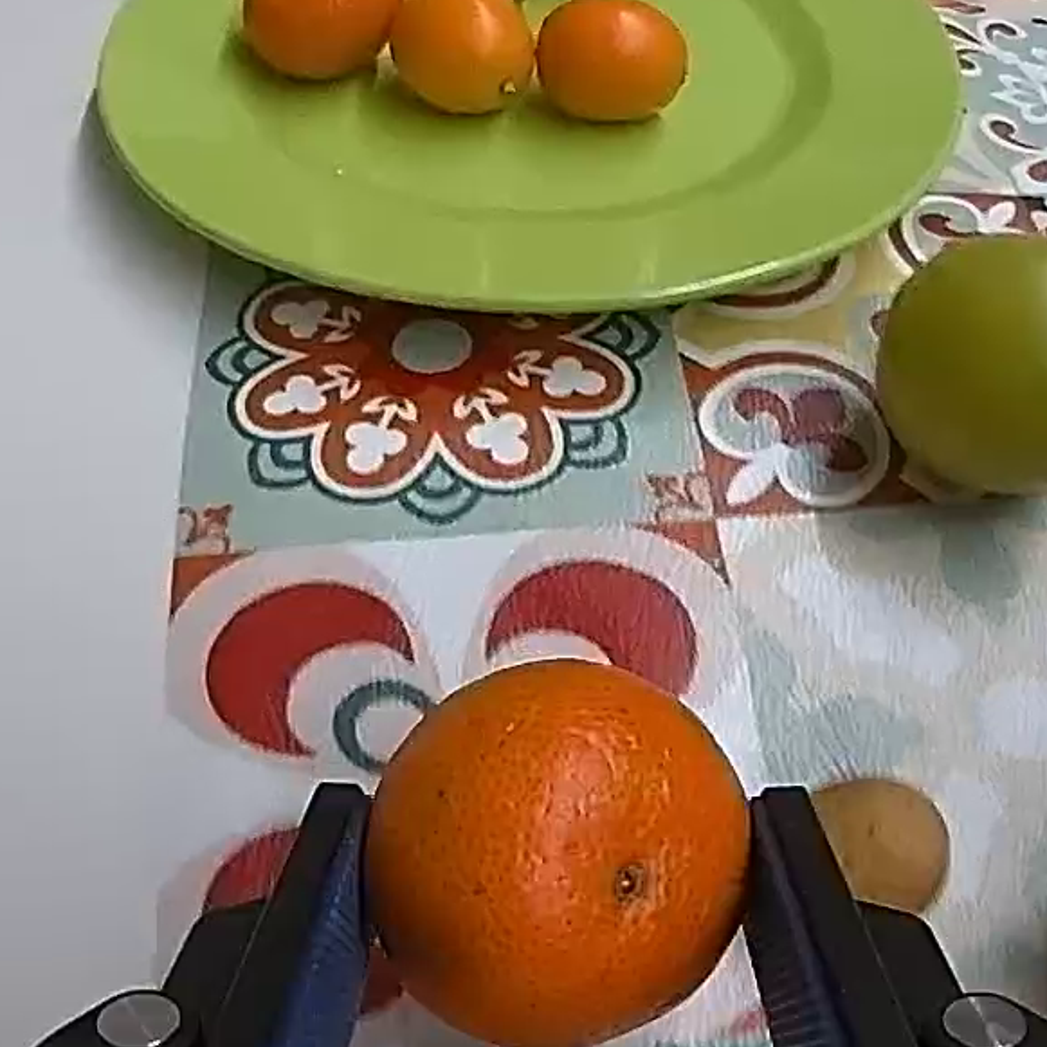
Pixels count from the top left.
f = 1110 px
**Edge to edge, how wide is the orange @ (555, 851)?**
Around 4 centimeters.

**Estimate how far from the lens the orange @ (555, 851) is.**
Around 10 centimeters.

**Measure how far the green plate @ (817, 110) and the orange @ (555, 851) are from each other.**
Around 21 centimeters.

